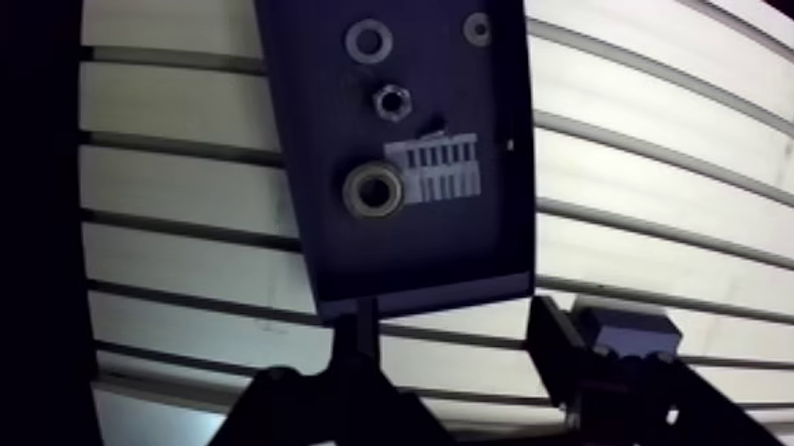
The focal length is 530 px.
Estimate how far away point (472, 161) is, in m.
0.279
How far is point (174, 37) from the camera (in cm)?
24.9
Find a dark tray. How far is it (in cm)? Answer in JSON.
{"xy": [409, 163], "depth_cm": 27.9}
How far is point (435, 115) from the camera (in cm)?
26.8
